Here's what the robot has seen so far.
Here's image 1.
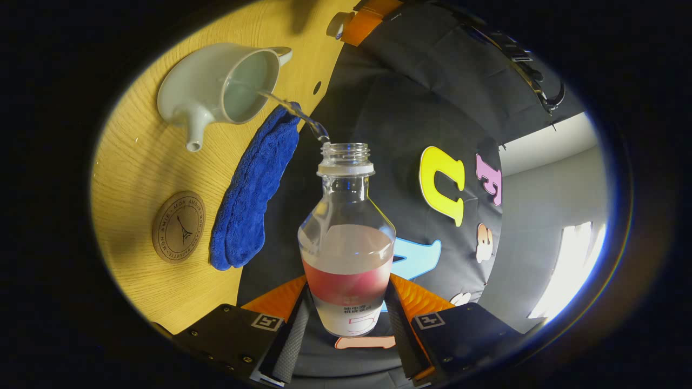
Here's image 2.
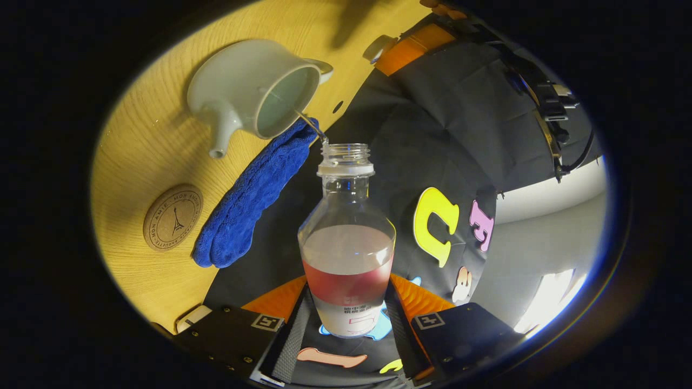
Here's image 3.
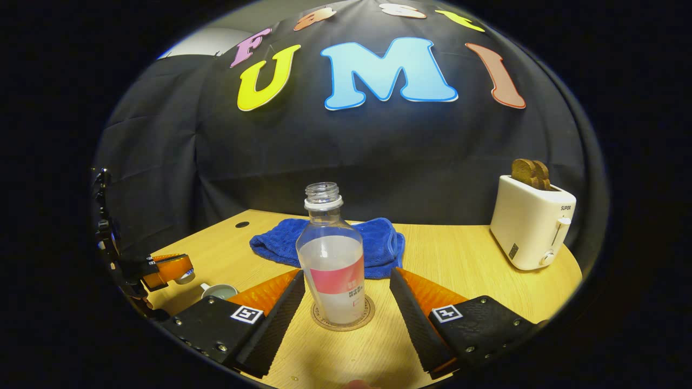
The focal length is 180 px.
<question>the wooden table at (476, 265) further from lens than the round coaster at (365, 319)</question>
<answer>yes</answer>
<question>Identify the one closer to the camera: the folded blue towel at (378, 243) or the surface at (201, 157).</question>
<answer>the folded blue towel at (378, 243)</answer>
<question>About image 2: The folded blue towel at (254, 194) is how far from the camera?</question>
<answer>10.5 in</answer>
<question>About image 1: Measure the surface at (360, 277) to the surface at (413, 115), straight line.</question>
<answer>31.8 in</answer>
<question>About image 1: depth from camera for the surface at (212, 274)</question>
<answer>8.1 in</answer>
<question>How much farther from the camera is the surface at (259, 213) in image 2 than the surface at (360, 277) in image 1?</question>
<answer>10.1 in</answer>
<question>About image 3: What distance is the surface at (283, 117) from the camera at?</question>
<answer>19.5 in</answer>
